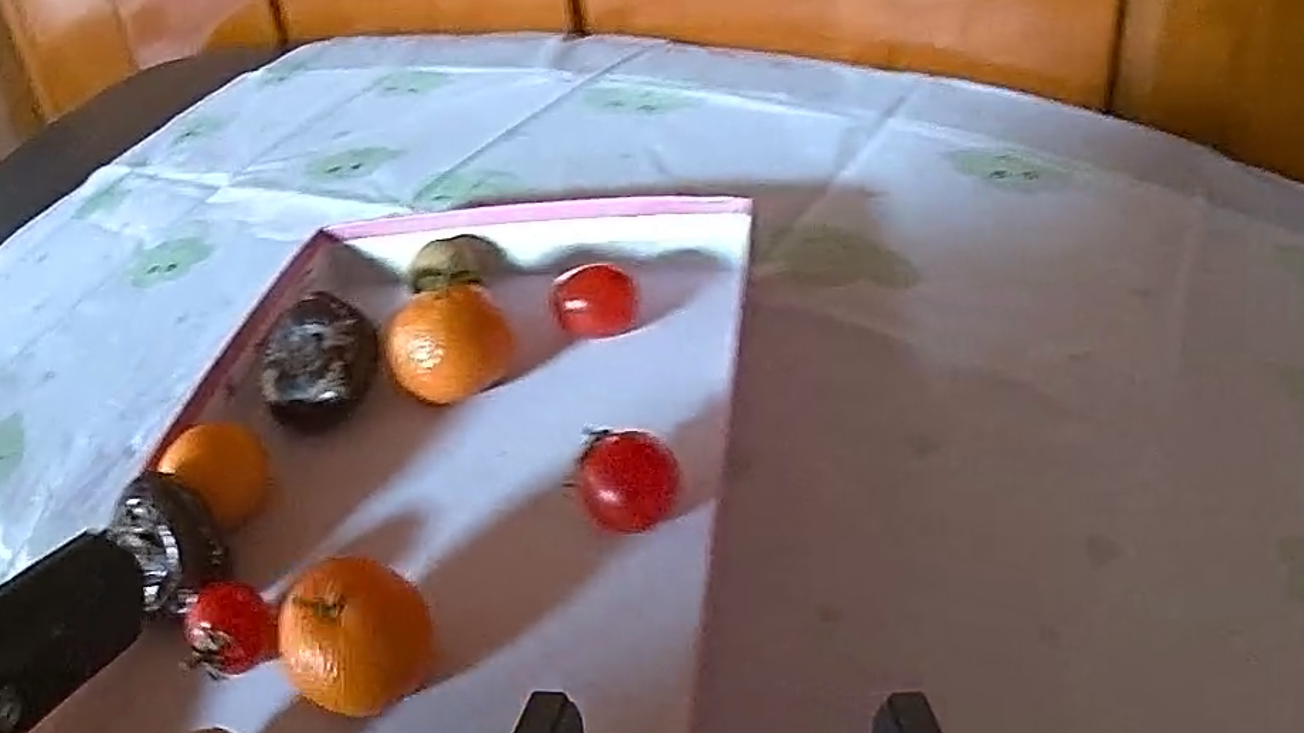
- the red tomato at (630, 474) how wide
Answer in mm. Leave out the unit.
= 29
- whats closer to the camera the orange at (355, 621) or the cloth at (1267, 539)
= orange
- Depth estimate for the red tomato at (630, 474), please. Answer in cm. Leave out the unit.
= 23.5
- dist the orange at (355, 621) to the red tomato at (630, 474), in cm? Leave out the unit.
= 8.3
